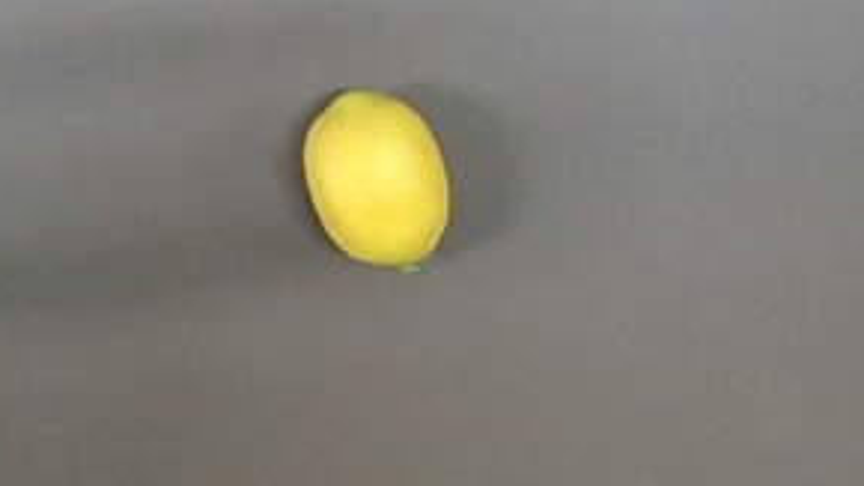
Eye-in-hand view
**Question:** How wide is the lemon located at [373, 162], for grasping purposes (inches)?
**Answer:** 2.5 in.

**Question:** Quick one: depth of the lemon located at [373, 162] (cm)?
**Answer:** 51.3 cm.

